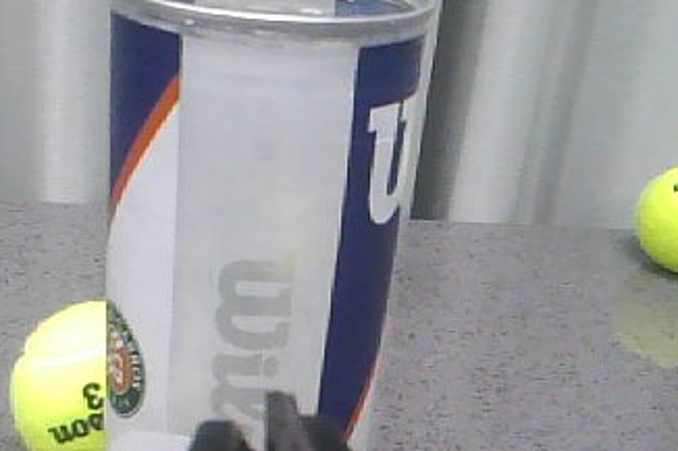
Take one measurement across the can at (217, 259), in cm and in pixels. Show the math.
True size ≈ 6.9 cm
Edge pixels: (108, 258), (393, 261)
Apparent size = √((393 − 108)² + (261 − 258)²) = 285 px
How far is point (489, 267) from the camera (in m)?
0.617
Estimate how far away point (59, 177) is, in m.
0.653
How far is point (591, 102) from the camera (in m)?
0.687
